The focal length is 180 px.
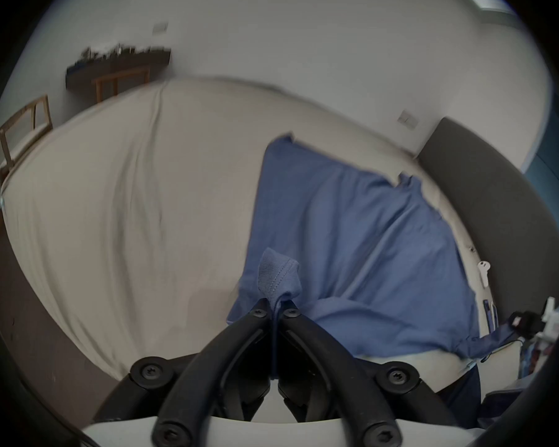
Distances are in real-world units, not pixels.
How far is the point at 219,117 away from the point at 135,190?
35.5cm

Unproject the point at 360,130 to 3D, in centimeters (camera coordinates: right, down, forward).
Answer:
(51.8, -58.9, 94.6)

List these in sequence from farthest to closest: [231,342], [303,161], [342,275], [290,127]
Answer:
1. [290,127]
2. [303,161]
3. [342,275]
4. [231,342]

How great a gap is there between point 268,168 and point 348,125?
850mm

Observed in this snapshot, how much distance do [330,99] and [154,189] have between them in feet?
4.333

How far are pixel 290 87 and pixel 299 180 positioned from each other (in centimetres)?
114.2

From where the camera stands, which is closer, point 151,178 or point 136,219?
point 136,219

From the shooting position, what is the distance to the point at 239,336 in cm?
6.7

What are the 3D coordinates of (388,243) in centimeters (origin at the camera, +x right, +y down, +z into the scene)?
(19.8, 3.6, 28.1)

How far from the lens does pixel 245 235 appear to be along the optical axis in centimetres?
22.2

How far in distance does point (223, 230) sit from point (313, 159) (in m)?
0.288

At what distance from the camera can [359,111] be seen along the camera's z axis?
106.5 cm

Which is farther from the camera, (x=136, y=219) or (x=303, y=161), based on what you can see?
(x=303, y=161)

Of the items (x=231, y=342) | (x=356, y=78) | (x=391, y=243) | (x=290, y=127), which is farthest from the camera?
(x=356, y=78)

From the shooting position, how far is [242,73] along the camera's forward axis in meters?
0.975

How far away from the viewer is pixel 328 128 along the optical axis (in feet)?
2.247

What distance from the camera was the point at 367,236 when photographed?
0.284 m

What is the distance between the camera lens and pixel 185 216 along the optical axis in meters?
0.210

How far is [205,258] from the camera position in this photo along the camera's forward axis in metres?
0.187

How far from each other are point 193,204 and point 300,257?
163 millimetres

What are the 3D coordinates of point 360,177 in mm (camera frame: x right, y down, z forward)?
(210, -120, 416)

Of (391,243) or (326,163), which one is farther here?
(326,163)

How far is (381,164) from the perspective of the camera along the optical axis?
1.962ft
